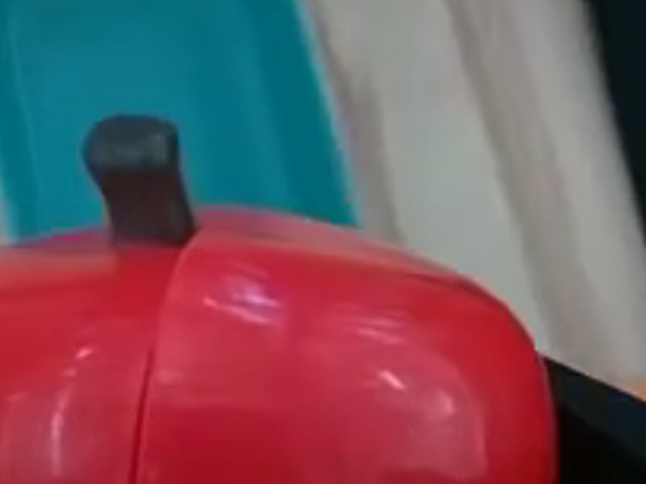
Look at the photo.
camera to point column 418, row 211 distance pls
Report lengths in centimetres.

Looks like 36.0 centimetres.

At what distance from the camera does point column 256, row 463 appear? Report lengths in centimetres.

Somewhere near 7.0 centimetres.

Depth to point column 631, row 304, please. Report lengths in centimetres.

Somewhere near 37.4 centimetres.

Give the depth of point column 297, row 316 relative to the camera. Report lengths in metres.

Point column 297, row 316 sits about 0.076 metres away.

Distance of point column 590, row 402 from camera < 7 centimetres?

No.

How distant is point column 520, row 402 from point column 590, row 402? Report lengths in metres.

Roughly 0.016 metres in a straight line.

